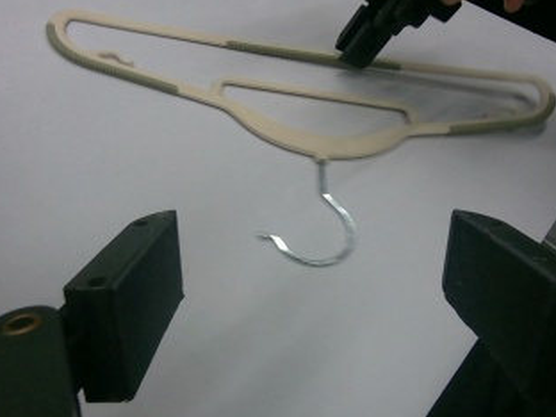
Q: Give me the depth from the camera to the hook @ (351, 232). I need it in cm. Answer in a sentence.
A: The z-distance from the camera to the hook @ (351, 232) is 22 cm.
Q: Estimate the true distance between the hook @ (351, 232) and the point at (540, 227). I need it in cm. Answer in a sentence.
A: The distance of the hook @ (351, 232) from the point at (540, 227) is about 14 cm.
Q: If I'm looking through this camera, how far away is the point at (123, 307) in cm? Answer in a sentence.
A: The distance from the camera to the point at (123, 307) is 7 cm.
